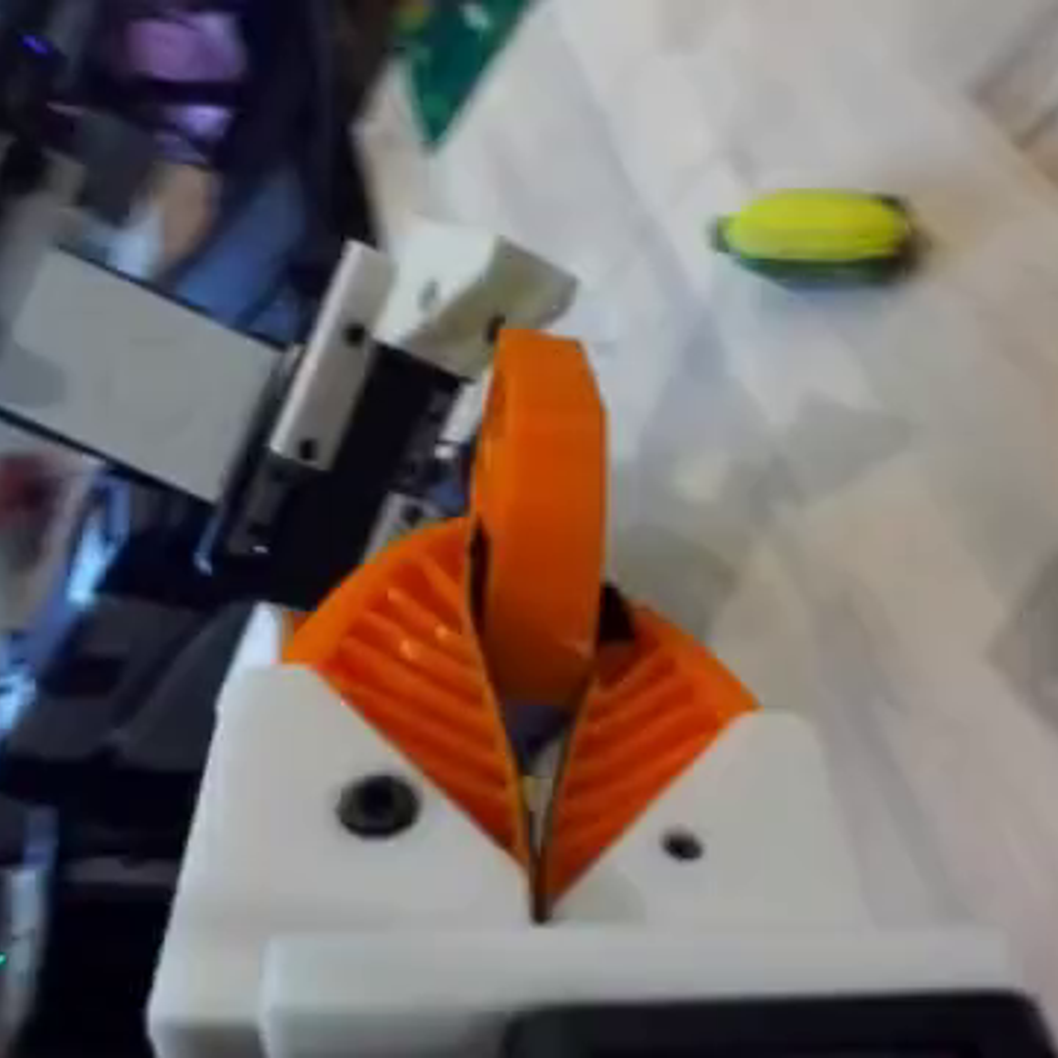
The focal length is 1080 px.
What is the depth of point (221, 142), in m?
1.560
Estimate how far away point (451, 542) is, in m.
0.187
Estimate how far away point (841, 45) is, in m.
0.458
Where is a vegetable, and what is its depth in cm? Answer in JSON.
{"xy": [818, 233], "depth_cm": 40.5}
